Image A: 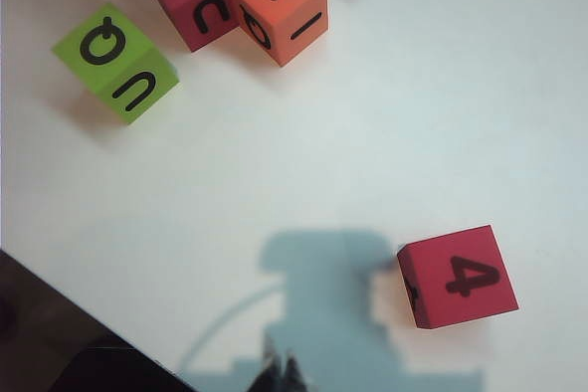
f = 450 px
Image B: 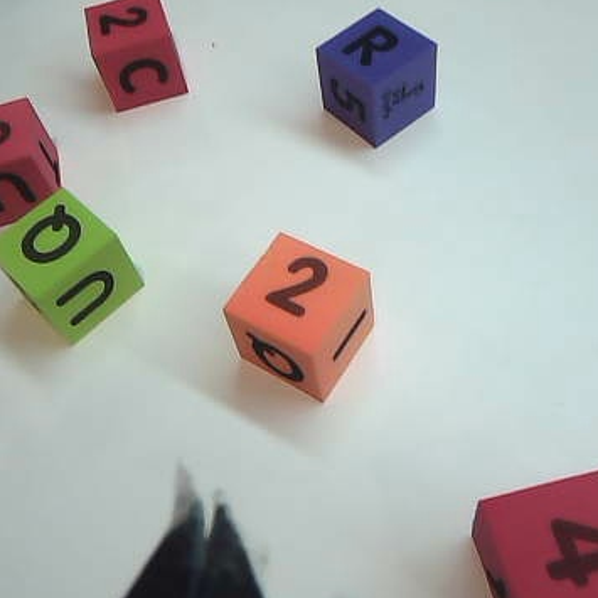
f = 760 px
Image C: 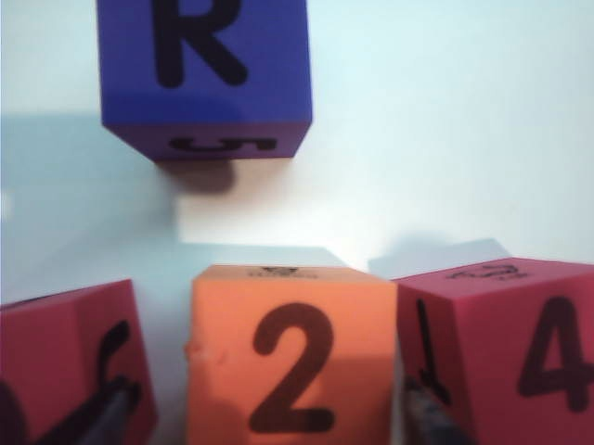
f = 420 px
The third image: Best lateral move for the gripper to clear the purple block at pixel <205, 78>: right.
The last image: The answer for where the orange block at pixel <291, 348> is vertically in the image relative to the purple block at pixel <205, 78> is down.
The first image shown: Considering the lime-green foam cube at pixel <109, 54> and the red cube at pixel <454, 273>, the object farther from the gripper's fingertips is the lime-green foam cube.
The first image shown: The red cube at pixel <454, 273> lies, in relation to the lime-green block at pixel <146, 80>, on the right side of it in the image.
